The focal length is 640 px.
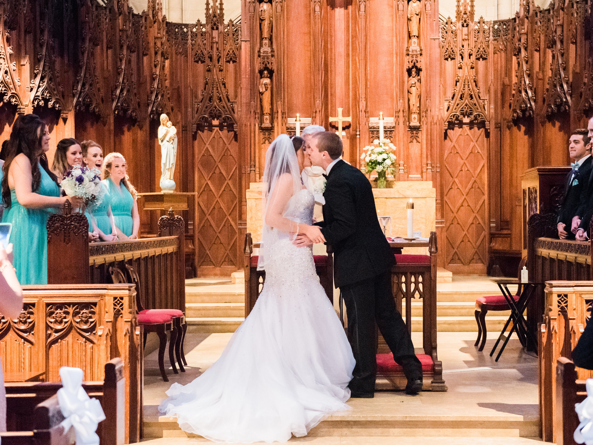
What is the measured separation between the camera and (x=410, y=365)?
4.46 m

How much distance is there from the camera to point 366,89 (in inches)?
393

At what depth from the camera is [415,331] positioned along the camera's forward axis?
711 cm

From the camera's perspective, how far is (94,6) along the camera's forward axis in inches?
385

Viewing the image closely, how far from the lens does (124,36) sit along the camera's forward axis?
33.2ft

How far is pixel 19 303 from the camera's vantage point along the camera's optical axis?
7.42 feet

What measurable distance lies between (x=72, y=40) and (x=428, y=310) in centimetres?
703

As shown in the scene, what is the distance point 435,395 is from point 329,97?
21.1 ft

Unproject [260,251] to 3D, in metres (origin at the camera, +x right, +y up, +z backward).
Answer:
(-0.25, -0.20, -4.50)

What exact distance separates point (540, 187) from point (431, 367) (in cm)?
274

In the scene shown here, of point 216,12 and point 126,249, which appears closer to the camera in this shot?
point 126,249

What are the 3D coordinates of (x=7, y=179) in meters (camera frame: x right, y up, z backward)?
(-2.12, 0.31, -4.77)

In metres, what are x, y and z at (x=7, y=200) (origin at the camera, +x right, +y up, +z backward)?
(-2.16, 0.16, -4.87)

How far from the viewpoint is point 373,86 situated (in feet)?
32.9

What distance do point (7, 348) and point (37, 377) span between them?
1.37 ft

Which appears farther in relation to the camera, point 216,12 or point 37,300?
point 216,12

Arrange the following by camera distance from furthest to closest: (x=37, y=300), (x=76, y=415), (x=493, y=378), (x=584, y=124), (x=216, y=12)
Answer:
(x=216, y=12), (x=584, y=124), (x=493, y=378), (x=37, y=300), (x=76, y=415)

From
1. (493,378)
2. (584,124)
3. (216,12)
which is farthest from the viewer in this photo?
(216,12)

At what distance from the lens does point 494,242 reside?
10552 mm

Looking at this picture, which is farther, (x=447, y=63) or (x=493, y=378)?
(x=447, y=63)

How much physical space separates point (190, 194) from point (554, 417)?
21.2 ft

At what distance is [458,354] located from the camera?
598cm

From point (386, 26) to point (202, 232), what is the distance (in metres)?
4.48
